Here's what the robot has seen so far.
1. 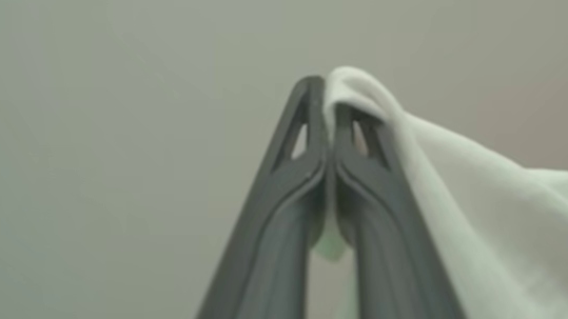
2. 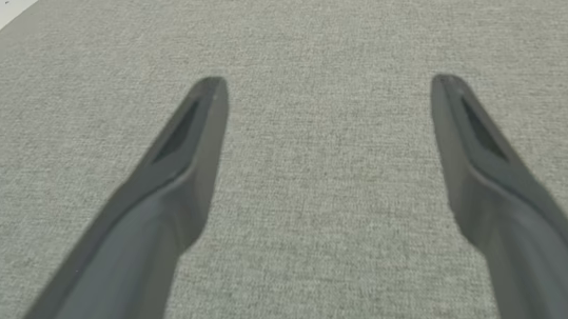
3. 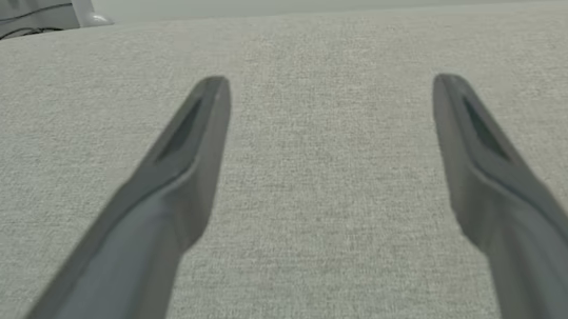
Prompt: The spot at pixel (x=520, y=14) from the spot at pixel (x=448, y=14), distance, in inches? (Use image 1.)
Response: 2.0 inches.

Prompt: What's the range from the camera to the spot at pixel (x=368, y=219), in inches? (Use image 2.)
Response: 8.3 inches.

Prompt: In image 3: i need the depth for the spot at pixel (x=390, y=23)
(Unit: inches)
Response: 14.8 inches.

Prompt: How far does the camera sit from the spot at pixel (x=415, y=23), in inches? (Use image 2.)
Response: 11.4 inches.

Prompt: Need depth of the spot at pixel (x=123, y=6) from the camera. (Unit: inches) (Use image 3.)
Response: 27.2 inches.

